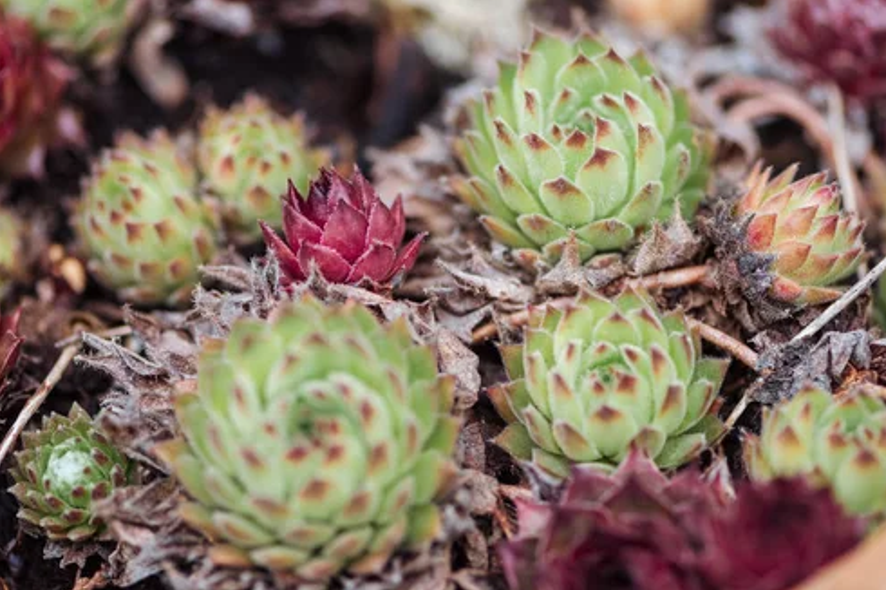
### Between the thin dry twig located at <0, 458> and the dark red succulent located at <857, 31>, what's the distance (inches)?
approx 8.2 in

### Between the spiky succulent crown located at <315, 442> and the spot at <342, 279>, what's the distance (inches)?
approx 1.9 in

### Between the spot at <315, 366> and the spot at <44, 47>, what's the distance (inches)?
approx 5.1 in

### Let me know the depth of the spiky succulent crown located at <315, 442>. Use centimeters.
Maybe 27.9 cm.

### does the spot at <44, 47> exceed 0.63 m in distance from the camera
no

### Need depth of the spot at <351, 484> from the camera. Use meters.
0.278 m or so.

